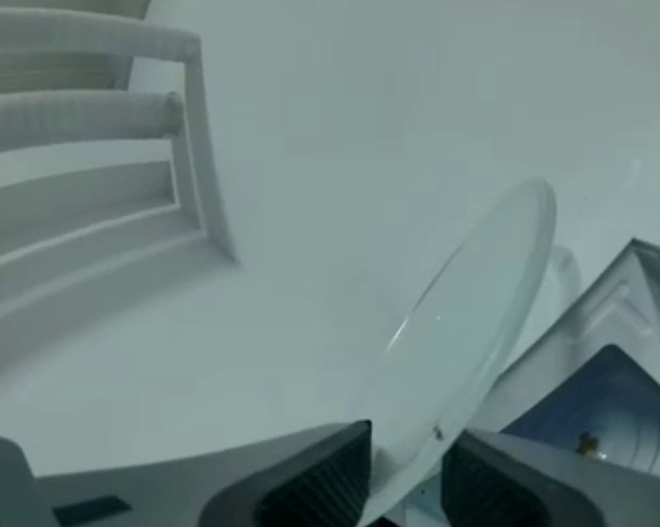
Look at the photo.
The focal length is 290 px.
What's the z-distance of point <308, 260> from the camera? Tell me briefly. Roughly 680 mm from the viewpoint.
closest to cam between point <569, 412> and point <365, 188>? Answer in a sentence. That's point <569, 412>.
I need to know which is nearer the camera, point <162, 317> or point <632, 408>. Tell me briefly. Closer: point <632, 408>
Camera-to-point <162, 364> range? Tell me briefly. 566 mm, roughly.
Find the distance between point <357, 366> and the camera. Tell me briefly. 684 mm from the camera.
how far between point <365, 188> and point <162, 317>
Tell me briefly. 540 mm or so.
